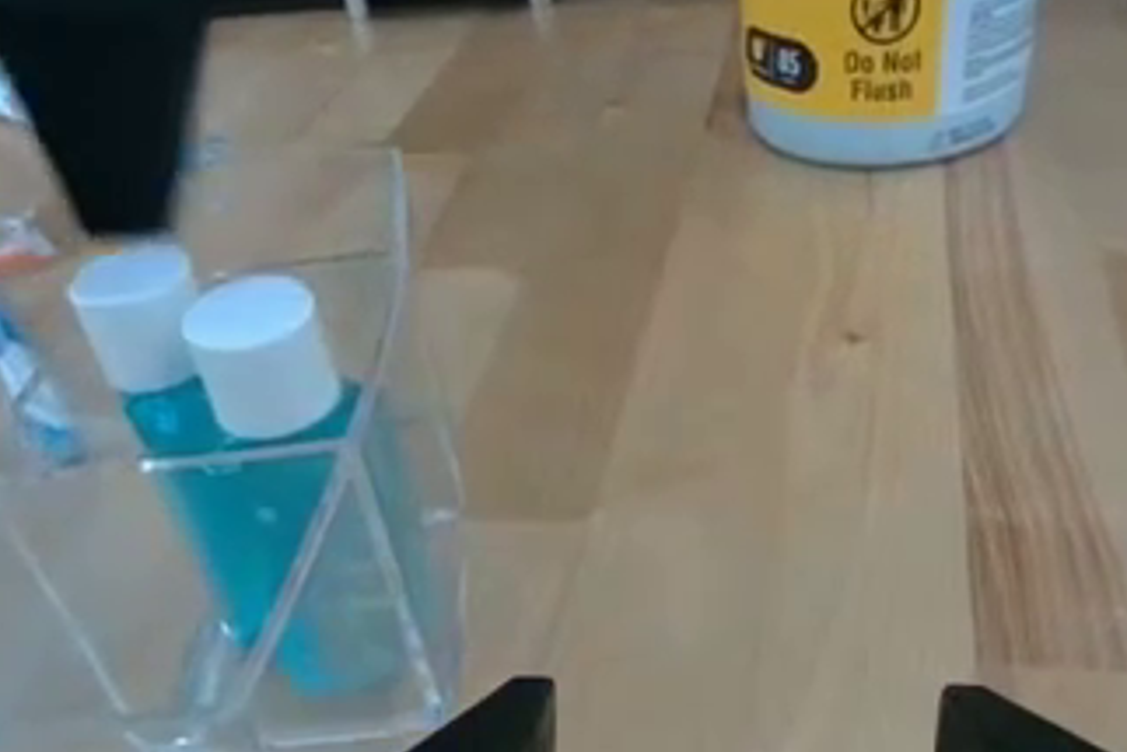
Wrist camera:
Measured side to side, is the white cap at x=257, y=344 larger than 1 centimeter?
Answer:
yes
